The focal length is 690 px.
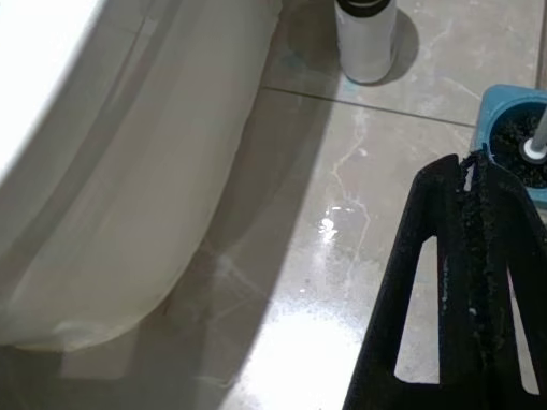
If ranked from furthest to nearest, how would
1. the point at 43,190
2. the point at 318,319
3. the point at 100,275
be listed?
the point at 318,319 → the point at 100,275 → the point at 43,190

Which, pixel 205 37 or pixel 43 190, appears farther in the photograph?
pixel 205 37

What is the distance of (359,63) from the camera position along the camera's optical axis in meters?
0.731

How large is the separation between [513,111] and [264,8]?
0.318m

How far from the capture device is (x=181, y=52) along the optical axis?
57.0cm

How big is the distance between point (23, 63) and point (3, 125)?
1.27 inches

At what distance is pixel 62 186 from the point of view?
39.8 centimetres

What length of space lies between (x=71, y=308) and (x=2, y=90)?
276mm

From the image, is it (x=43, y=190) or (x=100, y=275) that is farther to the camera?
(x=100, y=275)

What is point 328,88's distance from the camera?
77.3 cm

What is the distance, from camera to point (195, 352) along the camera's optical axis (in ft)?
2.289

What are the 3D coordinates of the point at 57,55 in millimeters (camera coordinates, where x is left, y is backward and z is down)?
(100, -353, -71)

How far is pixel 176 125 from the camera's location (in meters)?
0.621

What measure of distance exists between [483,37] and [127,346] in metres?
0.509

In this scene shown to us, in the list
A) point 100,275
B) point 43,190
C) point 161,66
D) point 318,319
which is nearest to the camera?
point 43,190

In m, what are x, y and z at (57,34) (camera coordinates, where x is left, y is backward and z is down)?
(0.101, -0.357, -0.081)

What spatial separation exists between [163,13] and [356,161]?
34.1cm

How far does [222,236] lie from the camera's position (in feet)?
2.402

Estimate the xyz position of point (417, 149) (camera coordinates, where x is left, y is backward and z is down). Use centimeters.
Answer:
(-15.5, -73.7, -6.0)

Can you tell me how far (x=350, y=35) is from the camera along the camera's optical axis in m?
0.690

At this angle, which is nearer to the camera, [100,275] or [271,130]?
[100,275]

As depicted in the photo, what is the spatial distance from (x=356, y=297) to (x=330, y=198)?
4.30 inches

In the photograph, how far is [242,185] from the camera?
747 mm
